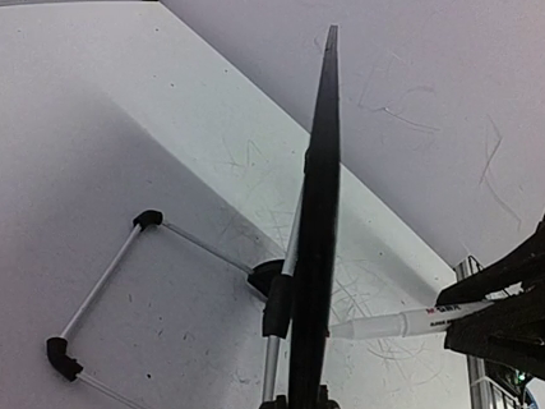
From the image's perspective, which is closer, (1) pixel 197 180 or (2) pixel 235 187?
(1) pixel 197 180

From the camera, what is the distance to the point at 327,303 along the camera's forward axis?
0.073 metres

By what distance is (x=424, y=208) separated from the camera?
704 millimetres

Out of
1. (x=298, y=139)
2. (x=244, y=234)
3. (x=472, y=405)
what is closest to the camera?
(x=244, y=234)

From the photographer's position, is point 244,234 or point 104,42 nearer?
point 244,234

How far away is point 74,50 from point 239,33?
33.8 centimetres

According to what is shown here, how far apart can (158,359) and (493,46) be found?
0.625 m

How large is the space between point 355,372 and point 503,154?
46.1 centimetres

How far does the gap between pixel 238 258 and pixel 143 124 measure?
0.558 feet

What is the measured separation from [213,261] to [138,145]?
0.447 ft

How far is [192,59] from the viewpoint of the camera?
611 millimetres

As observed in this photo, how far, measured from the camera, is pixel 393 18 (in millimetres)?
617

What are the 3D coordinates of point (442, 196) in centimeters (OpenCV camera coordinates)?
(28.3, -1.3, 68.7)

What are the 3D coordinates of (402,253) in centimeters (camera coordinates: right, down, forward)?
(19.2, 7.3, 62.0)

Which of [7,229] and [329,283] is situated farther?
[7,229]

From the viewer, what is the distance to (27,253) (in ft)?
0.815

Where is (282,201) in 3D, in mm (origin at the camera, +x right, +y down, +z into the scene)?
(12, -4, 501)

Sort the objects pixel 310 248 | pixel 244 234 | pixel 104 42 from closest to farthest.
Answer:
pixel 310 248, pixel 244 234, pixel 104 42

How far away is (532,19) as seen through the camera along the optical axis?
1.783ft

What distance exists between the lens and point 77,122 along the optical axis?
0.362m

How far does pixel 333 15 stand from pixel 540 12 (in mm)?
333

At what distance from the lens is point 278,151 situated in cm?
58.3

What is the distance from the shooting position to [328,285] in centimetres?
7.2
